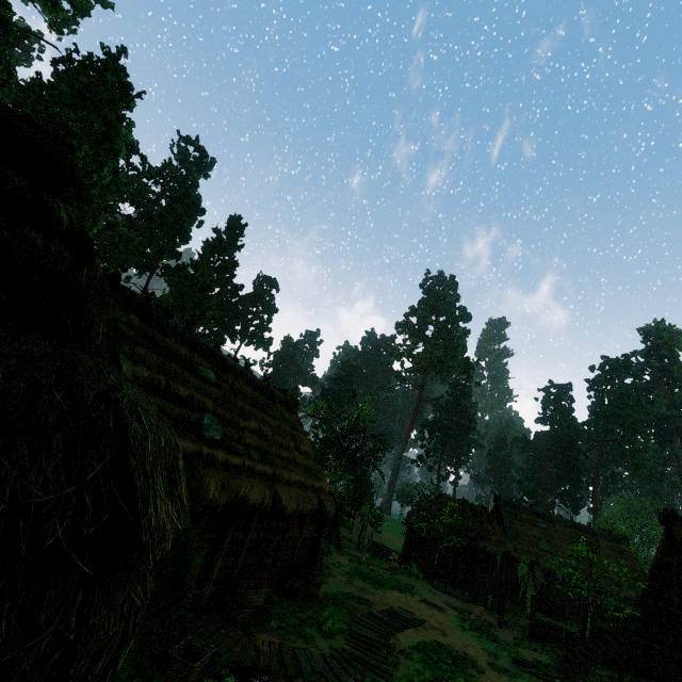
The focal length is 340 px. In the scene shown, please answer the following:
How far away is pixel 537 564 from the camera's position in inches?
1141

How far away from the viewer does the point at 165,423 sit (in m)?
2.28

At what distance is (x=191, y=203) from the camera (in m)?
51.6

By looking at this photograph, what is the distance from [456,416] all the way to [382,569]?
48.1 metres

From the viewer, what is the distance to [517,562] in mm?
21391

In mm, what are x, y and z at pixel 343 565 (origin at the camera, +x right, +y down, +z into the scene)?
(155, 13023, 19797)

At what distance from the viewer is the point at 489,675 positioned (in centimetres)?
1216

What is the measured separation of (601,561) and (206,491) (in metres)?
38.9

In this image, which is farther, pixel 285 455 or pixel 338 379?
pixel 338 379

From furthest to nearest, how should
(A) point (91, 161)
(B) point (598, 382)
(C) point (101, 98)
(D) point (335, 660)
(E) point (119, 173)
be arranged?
1. (B) point (598, 382)
2. (E) point (119, 173)
3. (C) point (101, 98)
4. (A) point (91, 161)
5. (D) point (335, 660)

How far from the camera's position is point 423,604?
17.9m

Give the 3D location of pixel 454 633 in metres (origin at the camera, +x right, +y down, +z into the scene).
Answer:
(5.09, 13.13, 15.30)

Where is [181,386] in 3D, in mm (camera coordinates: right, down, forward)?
(-4730, 1345, 10125)

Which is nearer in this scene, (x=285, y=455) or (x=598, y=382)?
(x=285, y=455)

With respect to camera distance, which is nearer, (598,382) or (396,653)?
(396,653)

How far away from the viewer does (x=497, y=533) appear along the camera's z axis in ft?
96.3

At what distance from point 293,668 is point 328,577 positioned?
10058mm

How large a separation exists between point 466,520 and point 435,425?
36965 mm

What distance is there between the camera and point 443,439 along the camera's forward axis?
220 ft

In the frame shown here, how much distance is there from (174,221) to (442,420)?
2289 inches

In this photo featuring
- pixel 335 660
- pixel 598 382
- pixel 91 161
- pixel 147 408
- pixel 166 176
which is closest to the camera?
pixel 147 408

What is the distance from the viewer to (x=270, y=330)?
63562 millimetres

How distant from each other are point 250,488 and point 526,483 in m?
78.4
